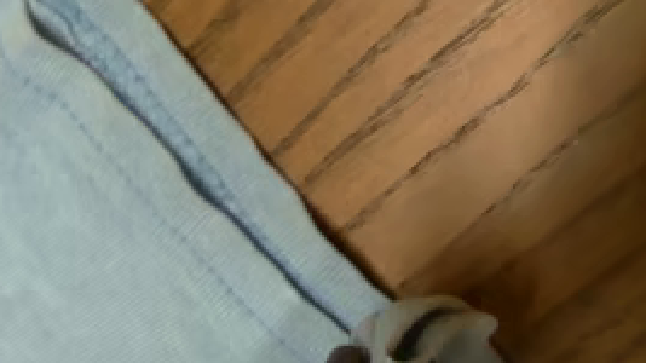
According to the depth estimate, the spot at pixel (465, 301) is 12.4 cm from the camera.
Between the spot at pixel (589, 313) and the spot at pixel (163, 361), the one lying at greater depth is the spot at pixel (163, 361).
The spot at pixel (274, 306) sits 13.6 cm from the camera.
